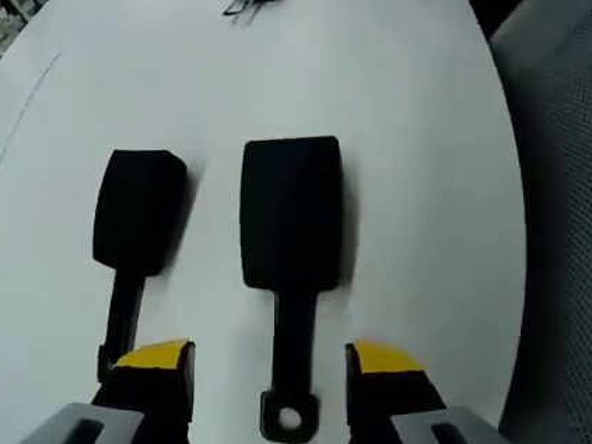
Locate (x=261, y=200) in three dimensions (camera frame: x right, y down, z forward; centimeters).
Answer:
(-1.6, -1.0, 13.8)

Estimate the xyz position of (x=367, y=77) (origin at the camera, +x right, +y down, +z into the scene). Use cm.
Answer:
(5.1, -9.7, 18.3)

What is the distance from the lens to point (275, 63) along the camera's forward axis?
0.198 m

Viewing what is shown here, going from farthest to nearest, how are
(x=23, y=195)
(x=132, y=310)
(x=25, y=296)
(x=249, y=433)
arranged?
(x=23, y=195) → (x=25, y=296) → (x=132, y=310) → (x=249, y=433)

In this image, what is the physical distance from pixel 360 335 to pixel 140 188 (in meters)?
0.144

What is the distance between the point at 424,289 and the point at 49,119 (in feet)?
1.295

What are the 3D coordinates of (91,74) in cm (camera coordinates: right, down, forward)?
(-22.8, -16.4, 24.6)

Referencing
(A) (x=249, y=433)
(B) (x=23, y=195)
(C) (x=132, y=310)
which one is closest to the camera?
(A) (x=249, y=433)

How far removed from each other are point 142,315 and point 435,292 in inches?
6.75

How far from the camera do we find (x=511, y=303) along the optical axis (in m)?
0.131

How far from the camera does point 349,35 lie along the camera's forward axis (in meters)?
0.197

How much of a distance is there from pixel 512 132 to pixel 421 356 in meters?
0.152

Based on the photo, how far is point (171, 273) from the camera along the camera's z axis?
6.54 inches

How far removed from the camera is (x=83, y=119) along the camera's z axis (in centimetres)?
22.4

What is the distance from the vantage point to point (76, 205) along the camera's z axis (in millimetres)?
195

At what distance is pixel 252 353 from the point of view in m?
0.147

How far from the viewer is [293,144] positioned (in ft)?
0.455

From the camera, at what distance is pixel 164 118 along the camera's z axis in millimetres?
201

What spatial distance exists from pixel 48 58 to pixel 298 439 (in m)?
0.582

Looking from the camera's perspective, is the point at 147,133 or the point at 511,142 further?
the point at 147,133

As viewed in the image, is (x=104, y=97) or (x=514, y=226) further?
(x=104, y=97)

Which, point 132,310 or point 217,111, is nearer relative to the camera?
point 132,310

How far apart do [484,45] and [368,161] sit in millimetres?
160
